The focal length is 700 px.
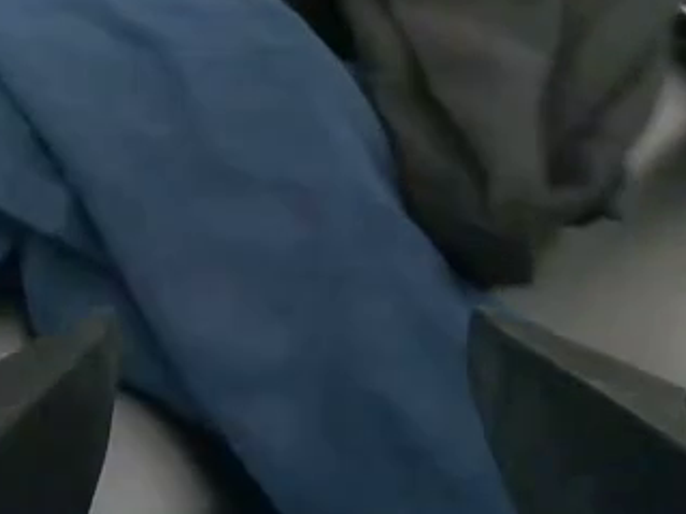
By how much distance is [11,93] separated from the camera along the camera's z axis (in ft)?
0.46

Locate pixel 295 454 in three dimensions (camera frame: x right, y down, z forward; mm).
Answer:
(-11, 42, 150)

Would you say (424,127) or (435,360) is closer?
(435,360)

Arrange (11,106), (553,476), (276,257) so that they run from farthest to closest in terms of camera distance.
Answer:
(276,257)
(11,106)
(553,476)

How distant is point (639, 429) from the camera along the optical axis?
0.244 feet

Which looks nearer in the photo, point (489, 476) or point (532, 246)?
point (489, 476)

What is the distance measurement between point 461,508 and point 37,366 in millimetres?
113

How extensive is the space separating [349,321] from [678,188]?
20.3 cm

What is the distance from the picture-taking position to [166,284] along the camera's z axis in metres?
0.15

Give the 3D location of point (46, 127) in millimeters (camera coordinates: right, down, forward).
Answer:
(-63, -27, 139)

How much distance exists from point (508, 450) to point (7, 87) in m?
0.12

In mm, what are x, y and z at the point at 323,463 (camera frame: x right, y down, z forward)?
(-5, 44, 152)

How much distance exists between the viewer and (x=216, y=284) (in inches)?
5.98

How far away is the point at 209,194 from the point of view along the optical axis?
159mm

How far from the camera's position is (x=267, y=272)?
0.16m

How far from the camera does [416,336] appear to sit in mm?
167

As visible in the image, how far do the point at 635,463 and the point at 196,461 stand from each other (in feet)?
0.38

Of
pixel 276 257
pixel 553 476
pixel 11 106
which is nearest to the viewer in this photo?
pixel 553 476

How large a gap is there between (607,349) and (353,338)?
0.395ft

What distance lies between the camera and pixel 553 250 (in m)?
0.26

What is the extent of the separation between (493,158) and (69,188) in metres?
0.11

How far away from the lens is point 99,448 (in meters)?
0.09
